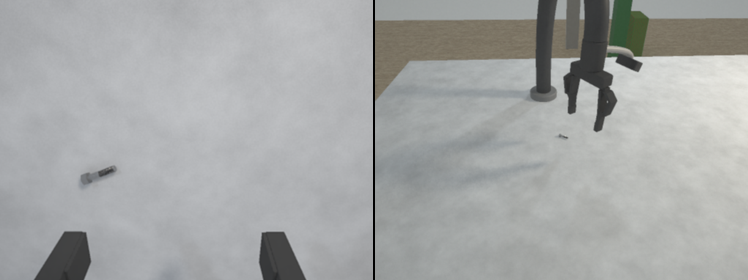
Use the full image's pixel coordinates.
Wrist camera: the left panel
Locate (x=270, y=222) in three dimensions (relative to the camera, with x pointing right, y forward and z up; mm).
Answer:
(67, 248, -66)

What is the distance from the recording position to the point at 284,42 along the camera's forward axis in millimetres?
182

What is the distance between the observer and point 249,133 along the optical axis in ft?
0.69

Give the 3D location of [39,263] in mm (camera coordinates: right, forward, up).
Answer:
(-129, 278, -109)

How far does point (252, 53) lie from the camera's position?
7.31 inches

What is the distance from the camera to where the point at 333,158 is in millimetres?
218

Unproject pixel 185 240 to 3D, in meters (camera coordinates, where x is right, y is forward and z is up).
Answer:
(0.000, 0.260, -0.084)

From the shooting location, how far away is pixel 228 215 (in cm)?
24.5

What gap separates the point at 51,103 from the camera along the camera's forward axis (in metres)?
0.21

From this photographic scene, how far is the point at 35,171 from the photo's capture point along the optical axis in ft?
0.76

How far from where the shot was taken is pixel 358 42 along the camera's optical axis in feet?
0.59

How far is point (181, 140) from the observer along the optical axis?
0.22 m

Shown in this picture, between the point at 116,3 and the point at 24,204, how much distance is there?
172mm
